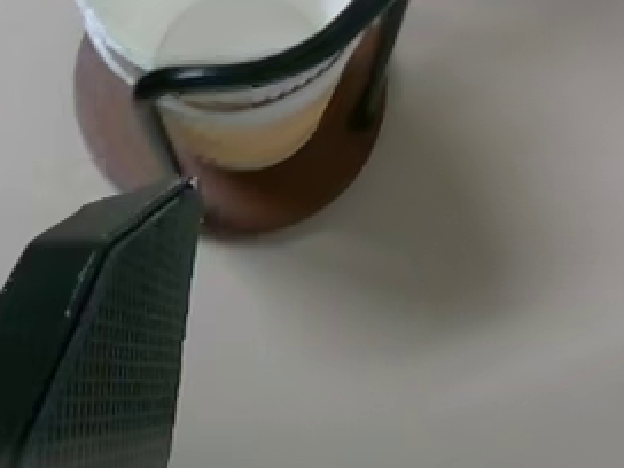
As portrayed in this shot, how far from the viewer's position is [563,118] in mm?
306

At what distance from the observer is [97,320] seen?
0.244 ft

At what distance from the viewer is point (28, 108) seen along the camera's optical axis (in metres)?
0.30

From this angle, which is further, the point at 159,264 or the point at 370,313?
the point at 370,313

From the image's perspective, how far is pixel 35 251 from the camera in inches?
3.13

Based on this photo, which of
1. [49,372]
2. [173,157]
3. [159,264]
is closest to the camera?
[49,372]

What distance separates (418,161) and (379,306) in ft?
0.16

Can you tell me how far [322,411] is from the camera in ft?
0.94

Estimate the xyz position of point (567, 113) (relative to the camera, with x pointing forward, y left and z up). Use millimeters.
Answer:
(307, -89, 42)

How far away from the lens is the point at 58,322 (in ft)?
0.23

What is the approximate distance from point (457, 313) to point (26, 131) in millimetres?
151

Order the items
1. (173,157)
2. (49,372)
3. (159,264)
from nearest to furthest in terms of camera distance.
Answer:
(49,372) → (159,264) → (173,157)

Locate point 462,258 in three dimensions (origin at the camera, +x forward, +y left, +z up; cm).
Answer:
(29.6, -4.9, -0.8)

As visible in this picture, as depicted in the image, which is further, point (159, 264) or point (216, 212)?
point (216, 212)

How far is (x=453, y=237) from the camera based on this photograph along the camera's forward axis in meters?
0.30

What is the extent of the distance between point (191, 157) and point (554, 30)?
0.441 feet

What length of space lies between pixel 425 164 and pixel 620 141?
0.229ft

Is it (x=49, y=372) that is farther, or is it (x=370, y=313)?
(x=370, y=313)

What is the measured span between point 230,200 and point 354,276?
0.05m

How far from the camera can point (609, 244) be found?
299mm

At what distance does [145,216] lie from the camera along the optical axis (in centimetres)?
8.9

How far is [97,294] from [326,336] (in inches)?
8.57

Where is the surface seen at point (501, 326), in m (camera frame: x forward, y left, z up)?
(0.293, -0.061, -0.029)
